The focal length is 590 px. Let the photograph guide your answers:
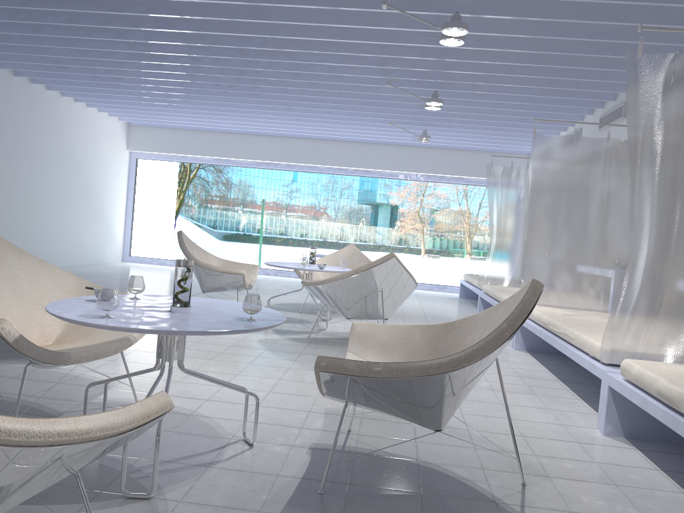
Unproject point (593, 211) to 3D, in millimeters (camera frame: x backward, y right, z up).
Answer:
(-5022, 2132, 382)

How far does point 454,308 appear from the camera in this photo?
7.81 metres

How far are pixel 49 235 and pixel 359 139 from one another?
16.6 feet

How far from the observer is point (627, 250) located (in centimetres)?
499

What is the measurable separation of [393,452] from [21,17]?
16.3ft

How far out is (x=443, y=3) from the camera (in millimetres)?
4137

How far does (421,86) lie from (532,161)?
1730mm

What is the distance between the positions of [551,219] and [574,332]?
5.64ft

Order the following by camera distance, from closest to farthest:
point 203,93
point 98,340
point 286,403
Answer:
point 98,340, point 286,403, point 203,93

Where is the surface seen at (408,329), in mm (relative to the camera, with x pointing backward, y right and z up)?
(-2632, 295, -325)

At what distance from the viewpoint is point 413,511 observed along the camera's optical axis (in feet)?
6.19

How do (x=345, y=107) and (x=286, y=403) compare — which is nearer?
(x=286, y=403)

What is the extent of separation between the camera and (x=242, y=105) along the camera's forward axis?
818 centimetres

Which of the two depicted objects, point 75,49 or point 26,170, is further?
point 26,170

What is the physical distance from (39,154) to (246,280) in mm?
4546

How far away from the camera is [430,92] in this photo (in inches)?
259

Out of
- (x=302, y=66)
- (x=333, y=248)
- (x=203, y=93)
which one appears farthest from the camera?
(x=333, y=248)

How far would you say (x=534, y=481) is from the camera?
2.22 meters

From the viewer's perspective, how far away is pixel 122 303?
2184 mm

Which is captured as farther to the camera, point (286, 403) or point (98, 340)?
point (286, 403)

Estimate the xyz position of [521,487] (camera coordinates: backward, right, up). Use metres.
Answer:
(-2.15, 0.65, -0.84)

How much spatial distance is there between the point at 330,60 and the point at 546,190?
232 cm

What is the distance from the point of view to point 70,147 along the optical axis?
876cm
